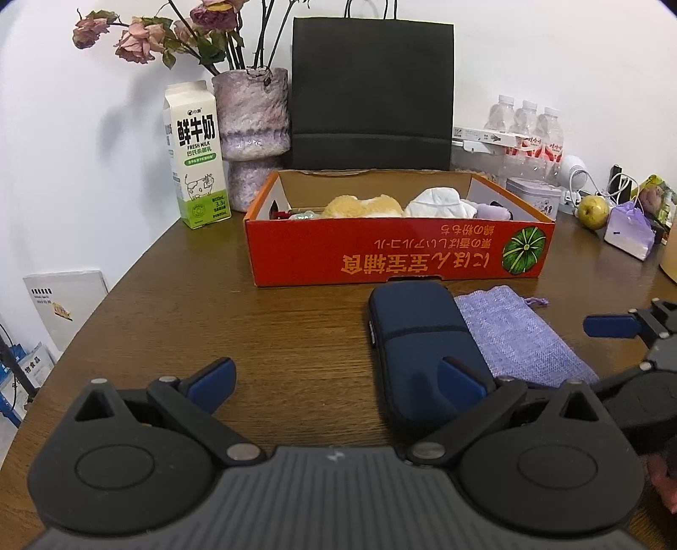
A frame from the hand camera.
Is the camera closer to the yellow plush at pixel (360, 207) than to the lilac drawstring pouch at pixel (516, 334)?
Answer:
no
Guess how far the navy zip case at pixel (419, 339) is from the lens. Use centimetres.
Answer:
20.7 cm
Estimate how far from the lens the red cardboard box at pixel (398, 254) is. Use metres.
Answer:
0.299 m
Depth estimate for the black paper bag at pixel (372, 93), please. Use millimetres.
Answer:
424 mm
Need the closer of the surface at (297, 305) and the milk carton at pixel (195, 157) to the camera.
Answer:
the surface at (297, 305)
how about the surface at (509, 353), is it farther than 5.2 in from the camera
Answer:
yes
